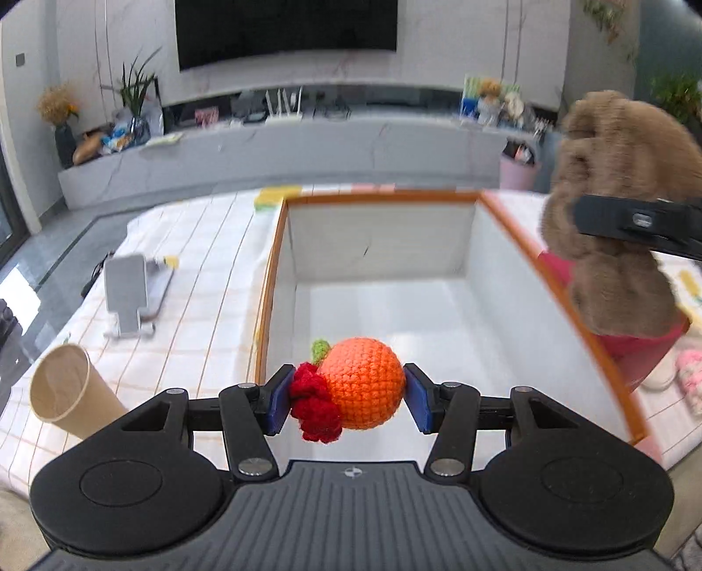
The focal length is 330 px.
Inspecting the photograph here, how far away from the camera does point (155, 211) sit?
1.772 ft

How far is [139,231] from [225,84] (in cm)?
150.5

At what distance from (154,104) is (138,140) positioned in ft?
0.789

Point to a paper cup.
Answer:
[72, 393]

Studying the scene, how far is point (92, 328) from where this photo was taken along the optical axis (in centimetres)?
31.1

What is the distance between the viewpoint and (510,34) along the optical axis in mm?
1295

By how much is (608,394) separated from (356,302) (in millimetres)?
261

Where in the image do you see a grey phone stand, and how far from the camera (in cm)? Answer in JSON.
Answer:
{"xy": [129, 294], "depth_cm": 31.0}

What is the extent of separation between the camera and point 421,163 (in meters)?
1.631

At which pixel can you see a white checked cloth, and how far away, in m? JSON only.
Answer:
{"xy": [206, 272], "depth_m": 0.393}

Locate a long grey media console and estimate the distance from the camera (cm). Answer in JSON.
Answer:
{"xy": [285, 145], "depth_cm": 153.2}

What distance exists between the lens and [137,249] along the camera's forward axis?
44.3 cm

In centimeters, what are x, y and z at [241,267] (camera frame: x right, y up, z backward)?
(-13.9, 3.4, -39.8)

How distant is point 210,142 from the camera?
147.7cm

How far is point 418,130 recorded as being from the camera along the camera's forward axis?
1.507 metres

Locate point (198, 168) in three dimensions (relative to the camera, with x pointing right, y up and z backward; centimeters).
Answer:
(-83.4, 68.6, -156.8)

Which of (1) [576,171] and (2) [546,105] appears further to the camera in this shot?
(2) [546,105]

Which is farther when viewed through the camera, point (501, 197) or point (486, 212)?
point (501, 197)

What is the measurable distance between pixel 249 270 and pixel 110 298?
17.9 centimetres

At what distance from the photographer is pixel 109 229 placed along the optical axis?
133.6 centimetres

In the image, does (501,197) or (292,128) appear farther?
(292,128)
